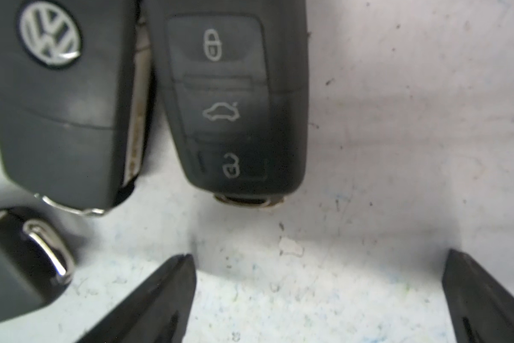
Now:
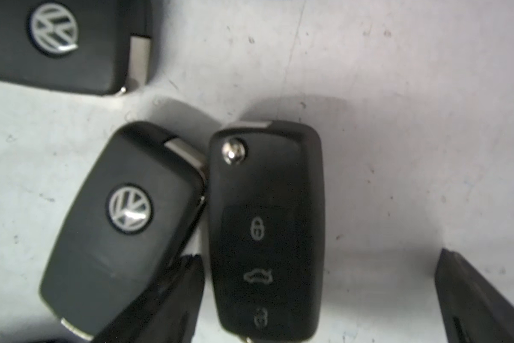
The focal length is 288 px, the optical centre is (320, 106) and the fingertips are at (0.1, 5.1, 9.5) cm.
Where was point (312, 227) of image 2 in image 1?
[287, 40]
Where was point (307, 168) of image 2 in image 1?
out of view
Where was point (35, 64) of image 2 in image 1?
out of view
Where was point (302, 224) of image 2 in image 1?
[272, 35]
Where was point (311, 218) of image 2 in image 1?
[285, 25]
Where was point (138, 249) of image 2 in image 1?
[81, 86]
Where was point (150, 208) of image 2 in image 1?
[77, 28]
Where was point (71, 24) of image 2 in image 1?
out of view
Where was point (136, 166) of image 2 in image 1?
out of view
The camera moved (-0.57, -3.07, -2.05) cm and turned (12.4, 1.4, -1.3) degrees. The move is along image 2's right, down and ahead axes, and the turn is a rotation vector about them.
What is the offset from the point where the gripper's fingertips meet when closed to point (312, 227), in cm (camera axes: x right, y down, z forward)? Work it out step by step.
Match in image 1: (287, 40)
Lens distortion: small, but non-square pixels can throw off triangulation
Depth ≈ 8.0 cm
Right of the camera ≈ -0.2 cm
Down from the camera ≈ 3.1 cm
Offset = (right, down, depth) − fingertips = (-0.2, 3.1, 8.0) − (0.1, 5.1, 9.5) = (-0.3, -2.0, -1.5) cm
Is that point where the fingertips would close? no
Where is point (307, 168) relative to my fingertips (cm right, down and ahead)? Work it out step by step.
Match in image 1: out of view, so can't triangulate
Depth ≈ 7.9 cm
Right of the camera = (x − centre x) × depth ÷ focal length = (307 − 320) × 7.9 ÷ 288 = -0.4 cm
Down from the camera = (y − centre y) × depth ÷ focal length = (168 − 106) × 7.9 ÷ 288 = 1.7 cm
Offset = (right, down, depth) − fingertips = (-0.4, 1.7, 7.9) − (0.1, 5.1, 9.5) = (-0.5, -3.4, -1.6) cm
Is that point where the fingertips would close? no
